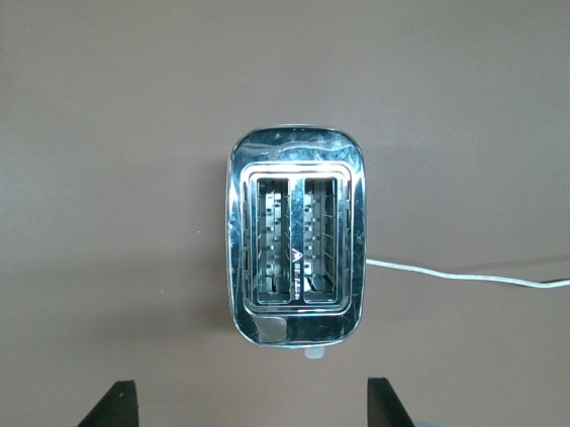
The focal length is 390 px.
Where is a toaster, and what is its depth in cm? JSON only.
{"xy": [296, 243], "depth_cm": 43.1}
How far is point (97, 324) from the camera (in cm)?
61.3
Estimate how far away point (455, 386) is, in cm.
63.9
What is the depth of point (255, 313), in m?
0.437
